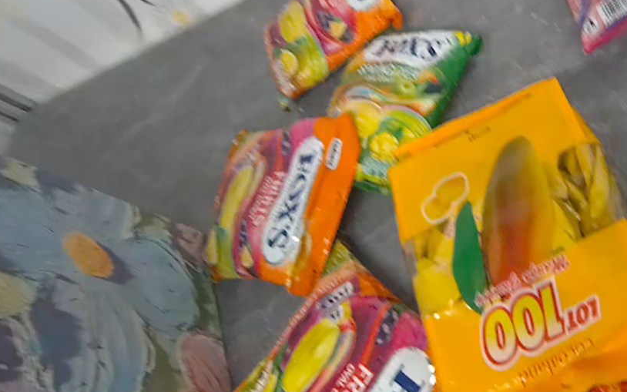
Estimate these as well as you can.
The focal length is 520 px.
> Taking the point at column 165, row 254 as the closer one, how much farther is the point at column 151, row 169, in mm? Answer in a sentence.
The distance from the camera to the point at column 151, row 169 exceeds that to the point at column 165, row 254 by 170 mm.
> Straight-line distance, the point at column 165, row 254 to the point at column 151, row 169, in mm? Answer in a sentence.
The distance from the point at column 165, row 254 to the point at column 151, row 169 is 193 mm.
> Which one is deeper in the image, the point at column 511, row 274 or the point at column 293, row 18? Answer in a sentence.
Of the two, the point at column 293, row 18 and the point at column 511, row 274, the farther is the point at column 293, row 18.
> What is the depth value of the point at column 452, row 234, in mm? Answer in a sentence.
Relative to the camera, the point at column 452, row 234 sits at a depth of 309 mm.
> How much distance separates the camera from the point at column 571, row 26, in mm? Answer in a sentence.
The point at column 571, row 26 has a depth from the camera of 373 mm.
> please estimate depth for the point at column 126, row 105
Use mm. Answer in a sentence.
The camera is separated from the point at column 126, row 105 by 762 mm.
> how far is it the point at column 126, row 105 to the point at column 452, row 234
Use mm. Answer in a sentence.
The Euclidean distance from the point at column 126, row 105 to the point at column 452, row 234 measures 561 mm.
